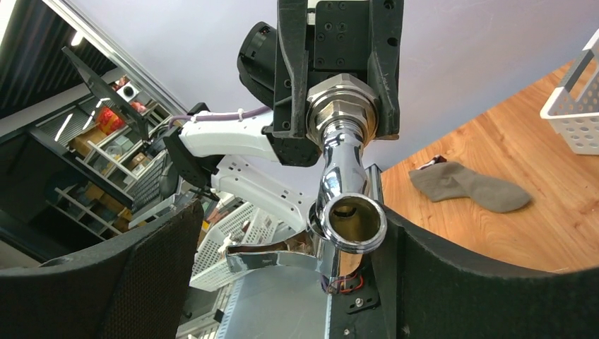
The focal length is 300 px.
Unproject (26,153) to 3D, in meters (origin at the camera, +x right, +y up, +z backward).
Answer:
(-3.425, 0.178, -3.806)

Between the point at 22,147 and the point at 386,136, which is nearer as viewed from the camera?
the point at 386,136

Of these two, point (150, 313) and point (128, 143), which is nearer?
point (150, 313)

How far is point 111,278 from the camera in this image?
0.07 meters

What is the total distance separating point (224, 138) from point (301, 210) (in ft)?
0.59

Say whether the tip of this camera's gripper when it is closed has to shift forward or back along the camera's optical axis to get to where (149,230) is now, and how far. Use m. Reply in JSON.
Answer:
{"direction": "back", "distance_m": 0.048}

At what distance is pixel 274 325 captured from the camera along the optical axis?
2.118ft

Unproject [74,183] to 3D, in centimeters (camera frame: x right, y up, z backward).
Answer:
(-299.1, -21.0, -404.5)

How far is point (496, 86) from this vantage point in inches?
25.03

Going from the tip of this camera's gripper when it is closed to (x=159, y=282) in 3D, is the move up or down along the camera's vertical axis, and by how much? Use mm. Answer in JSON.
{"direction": "down", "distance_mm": 19}

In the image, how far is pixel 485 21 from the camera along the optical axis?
581 millimetres

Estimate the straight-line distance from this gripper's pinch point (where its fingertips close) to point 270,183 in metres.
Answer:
0.38

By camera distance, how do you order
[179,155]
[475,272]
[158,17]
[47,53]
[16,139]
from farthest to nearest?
[16,139]
[47,53]
[158,17]
[179,155]
[475,272]

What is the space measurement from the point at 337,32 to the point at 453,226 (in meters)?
0.41

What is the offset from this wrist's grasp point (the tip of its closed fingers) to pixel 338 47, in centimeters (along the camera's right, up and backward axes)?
(3.6, 10.6, -7.0)

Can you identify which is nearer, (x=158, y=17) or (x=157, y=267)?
(x=157, y=267)

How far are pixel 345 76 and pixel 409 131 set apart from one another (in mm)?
626

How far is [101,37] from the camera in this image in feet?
2.38

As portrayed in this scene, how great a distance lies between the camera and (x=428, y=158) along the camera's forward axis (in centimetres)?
67.2

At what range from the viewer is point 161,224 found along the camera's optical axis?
0.11 metres

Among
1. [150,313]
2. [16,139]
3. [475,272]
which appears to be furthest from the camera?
[16,139]

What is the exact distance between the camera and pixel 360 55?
0.22 metres

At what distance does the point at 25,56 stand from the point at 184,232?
4.22 meters

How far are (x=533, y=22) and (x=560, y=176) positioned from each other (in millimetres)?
327

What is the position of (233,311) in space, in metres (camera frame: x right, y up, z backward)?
(-0.169, -0.385, -0.806)

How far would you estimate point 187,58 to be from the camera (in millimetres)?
729

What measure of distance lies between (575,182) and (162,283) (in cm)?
52.2
